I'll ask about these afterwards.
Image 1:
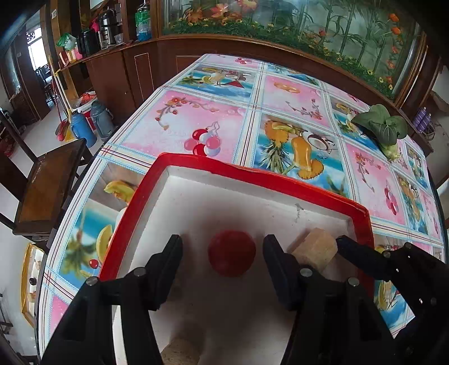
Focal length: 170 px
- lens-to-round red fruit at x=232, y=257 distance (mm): 98
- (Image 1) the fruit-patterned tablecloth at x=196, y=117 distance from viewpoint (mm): 198
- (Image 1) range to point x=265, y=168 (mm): 168
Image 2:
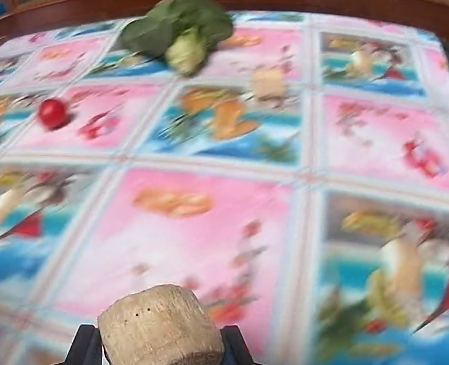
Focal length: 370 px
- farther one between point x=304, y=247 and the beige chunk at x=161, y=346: point x=304, y=247
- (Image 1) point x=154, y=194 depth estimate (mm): 134
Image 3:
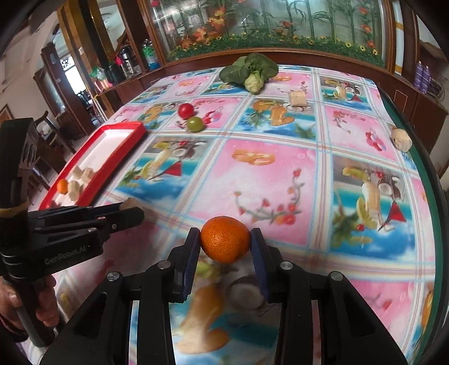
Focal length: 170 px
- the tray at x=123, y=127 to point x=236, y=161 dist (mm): 281
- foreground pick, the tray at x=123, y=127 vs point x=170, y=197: point x=170, y=197
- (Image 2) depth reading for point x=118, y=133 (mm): 308
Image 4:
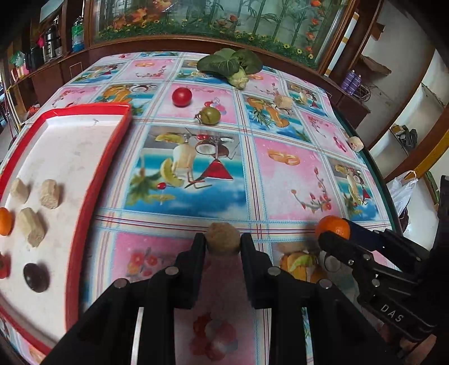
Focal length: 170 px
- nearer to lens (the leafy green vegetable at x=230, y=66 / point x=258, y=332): point x=258, y=332
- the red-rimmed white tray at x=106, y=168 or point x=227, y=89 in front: red-rimmed white tray at x=106, y=168
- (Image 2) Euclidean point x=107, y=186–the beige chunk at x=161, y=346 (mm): 178
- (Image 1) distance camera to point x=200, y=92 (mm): 228
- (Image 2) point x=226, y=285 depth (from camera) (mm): 190
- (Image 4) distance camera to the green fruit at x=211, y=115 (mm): 212
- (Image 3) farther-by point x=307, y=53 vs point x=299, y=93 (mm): 483
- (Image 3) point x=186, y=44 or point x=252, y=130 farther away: point x=186, y=44
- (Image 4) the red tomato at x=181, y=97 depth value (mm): 222
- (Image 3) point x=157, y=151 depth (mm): 257
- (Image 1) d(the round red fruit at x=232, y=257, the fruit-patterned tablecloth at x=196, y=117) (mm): 170
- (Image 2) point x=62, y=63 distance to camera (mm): 477
